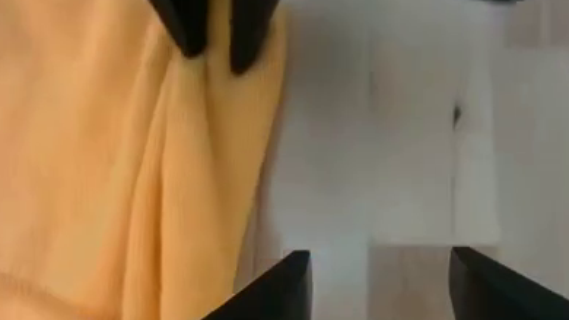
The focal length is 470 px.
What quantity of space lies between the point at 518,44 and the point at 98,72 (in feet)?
0.549

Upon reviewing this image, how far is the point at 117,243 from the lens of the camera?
18.6 centimetres

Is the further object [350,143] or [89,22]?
[89,22]

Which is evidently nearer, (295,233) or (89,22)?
(295,233)

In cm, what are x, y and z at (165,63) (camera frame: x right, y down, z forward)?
(-4.7, -3.8, 19.8)

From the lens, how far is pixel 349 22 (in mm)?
194

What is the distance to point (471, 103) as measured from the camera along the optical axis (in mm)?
173

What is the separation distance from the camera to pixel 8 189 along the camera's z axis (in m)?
0.203

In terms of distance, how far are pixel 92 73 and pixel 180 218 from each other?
7.4 centimetres

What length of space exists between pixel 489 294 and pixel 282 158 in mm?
119

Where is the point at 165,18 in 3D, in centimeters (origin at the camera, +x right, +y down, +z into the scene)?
(-4.1, -4.9, 17.2)

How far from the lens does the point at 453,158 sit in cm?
17.0

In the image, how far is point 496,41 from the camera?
0.175 metres

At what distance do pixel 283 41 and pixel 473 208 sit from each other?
9.9 cm

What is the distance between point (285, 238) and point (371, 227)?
33 millimetres

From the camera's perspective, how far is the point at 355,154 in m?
0.181

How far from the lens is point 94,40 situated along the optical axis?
20.8 cm

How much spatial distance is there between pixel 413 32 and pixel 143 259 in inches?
5.34

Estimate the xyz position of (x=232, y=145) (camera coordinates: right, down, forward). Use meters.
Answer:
(-0.020, -0.005, 0.188)

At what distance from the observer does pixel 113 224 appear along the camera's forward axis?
188mm
